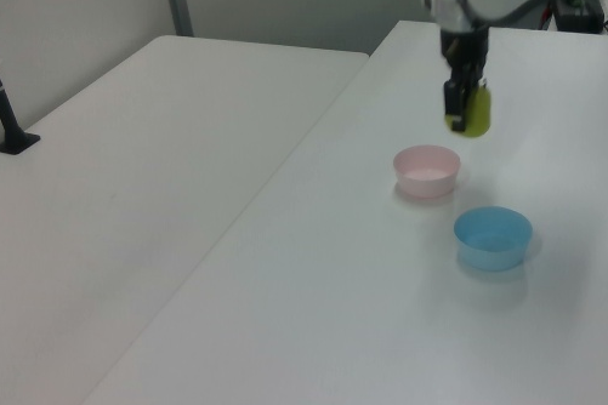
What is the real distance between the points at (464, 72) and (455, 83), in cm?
2.6
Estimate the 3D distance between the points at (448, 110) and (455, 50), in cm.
9.5
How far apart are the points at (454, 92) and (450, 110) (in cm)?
3.8
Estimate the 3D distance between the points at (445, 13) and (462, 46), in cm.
5.8
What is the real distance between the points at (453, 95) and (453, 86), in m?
0.016
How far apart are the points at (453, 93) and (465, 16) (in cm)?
12.0
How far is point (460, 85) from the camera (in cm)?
112.2
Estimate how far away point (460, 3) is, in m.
1.061
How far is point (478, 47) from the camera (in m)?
1.117
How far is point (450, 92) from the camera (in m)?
1.135
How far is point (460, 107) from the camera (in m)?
1.148
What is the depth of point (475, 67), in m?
1.176
